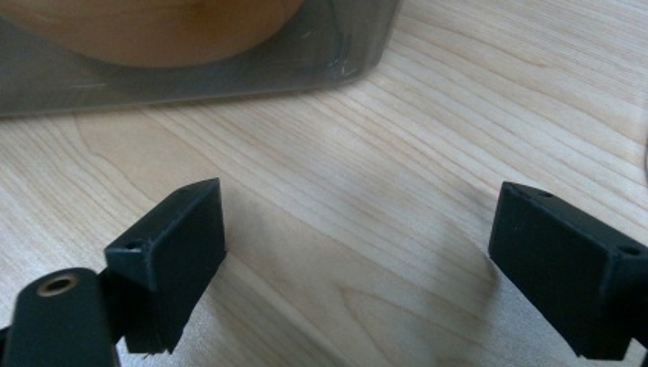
### Farther one, the spot at pixel (359, 312) or the spot at pixel (573, 147)?
the spot at pixel (573, 147)

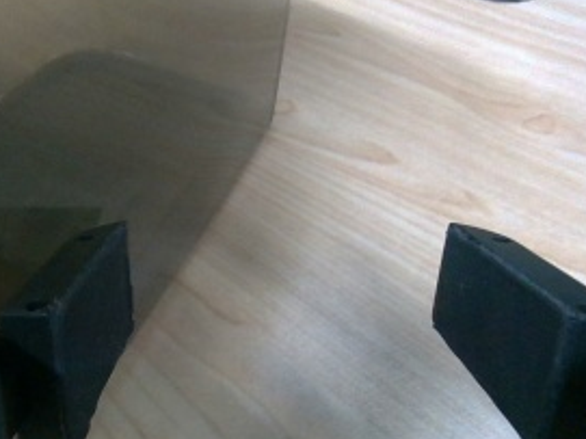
### Farther one, the spot at pixel (424, 16) or the spot at pixel (184, 70)?
the spot at pixel (424, 16)

